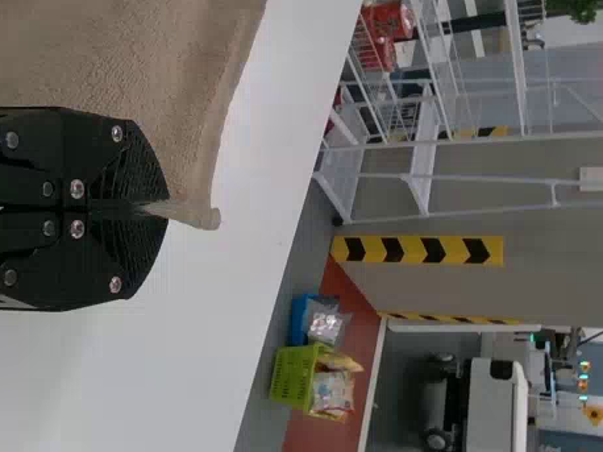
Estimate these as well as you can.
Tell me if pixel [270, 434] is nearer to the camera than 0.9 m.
No.

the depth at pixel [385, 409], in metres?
3.18

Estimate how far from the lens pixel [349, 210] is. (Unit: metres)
2.49

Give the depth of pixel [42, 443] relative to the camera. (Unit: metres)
0.30

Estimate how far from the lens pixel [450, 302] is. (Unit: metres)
2.64

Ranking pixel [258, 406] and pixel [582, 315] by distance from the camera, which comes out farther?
pixel [582, 315]

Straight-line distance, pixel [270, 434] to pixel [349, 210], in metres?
1.05

